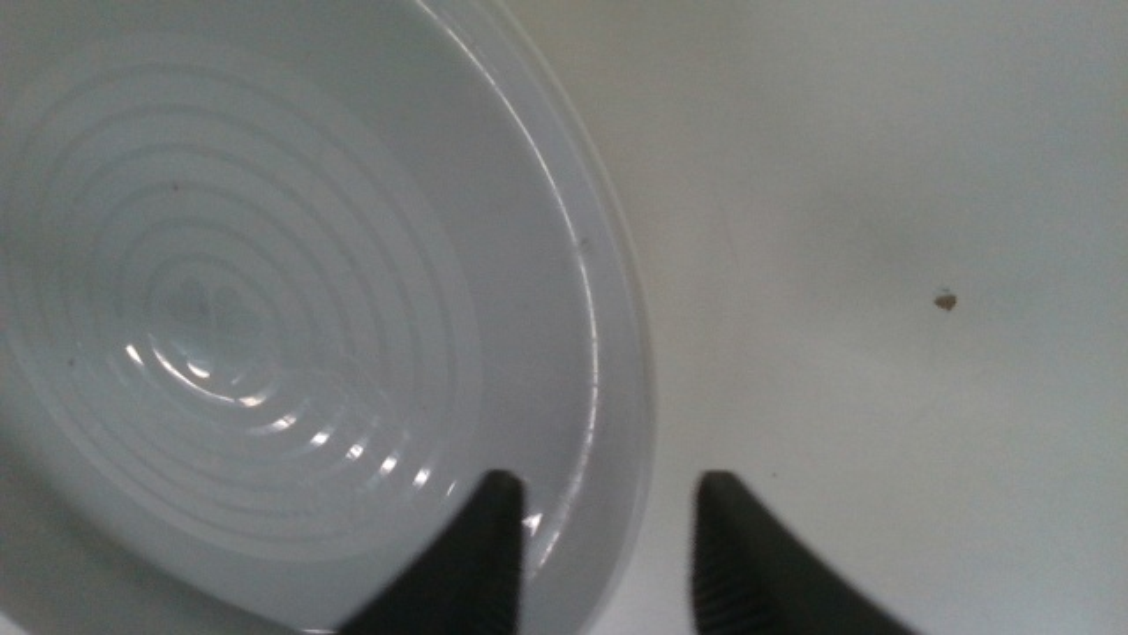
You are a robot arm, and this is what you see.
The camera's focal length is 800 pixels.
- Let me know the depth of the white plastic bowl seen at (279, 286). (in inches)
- 6.8 inches
